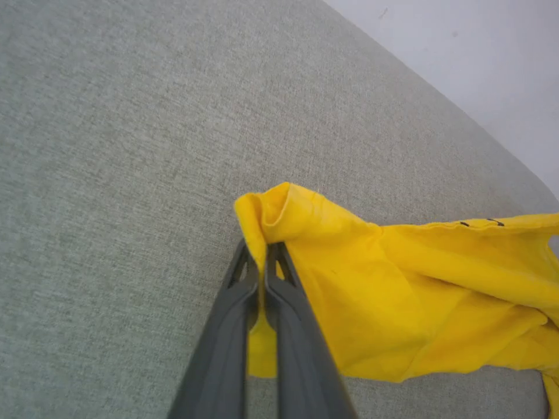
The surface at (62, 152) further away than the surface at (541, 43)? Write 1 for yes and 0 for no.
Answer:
0
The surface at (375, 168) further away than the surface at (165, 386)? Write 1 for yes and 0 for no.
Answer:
1
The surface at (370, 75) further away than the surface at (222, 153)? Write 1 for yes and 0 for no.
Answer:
1
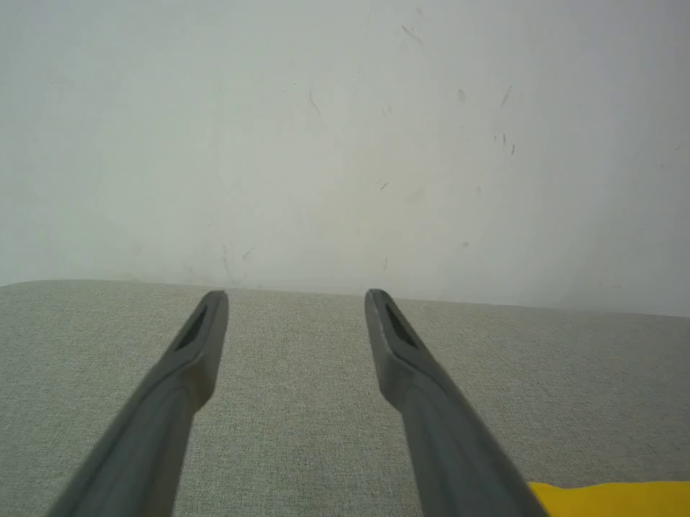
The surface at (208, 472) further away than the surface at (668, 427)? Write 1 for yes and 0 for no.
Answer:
0
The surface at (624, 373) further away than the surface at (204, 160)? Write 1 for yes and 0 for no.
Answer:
0
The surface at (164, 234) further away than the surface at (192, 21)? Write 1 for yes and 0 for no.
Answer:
1
